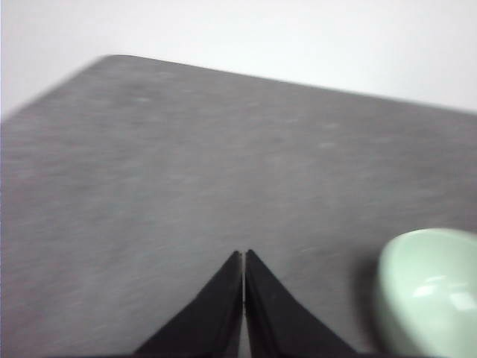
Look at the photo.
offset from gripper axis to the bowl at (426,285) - Right: 14.8 centimeters, down: 10.7 centimeters.
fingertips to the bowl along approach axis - 12.5 centimeters.
